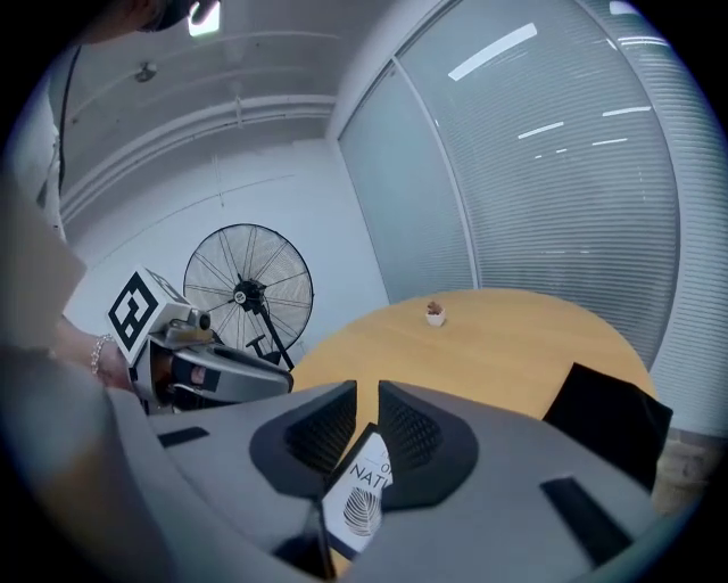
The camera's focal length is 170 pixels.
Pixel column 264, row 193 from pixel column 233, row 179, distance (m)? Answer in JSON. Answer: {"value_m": 0.39}
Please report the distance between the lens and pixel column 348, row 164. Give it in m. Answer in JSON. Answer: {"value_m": 1.65}
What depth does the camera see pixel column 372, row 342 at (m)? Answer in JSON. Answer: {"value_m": 0.61}
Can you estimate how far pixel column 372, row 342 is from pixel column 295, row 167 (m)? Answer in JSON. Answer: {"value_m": 2.05}
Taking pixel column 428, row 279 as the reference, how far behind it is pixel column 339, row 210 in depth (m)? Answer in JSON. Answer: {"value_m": 0.42}
